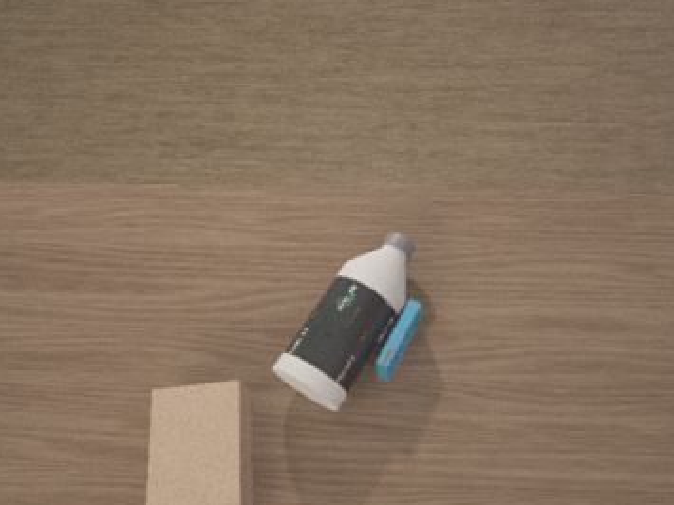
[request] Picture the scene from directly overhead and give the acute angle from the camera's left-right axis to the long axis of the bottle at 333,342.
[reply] About 57 degrees
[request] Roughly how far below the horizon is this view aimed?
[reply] About 62 degrees
